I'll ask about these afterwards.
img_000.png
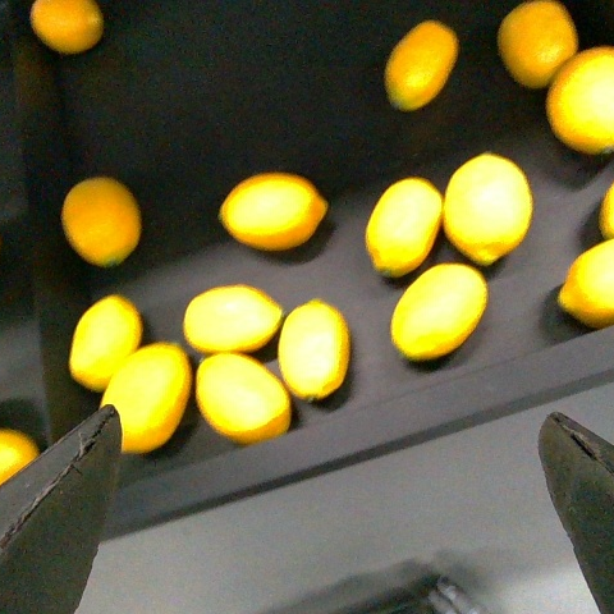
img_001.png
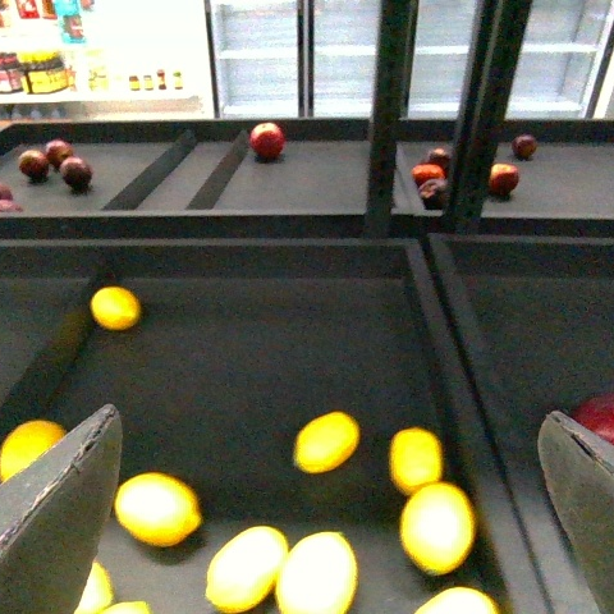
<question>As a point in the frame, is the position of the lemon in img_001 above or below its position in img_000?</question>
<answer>below</answer>
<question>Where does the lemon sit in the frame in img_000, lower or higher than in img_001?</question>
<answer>higher</answer>
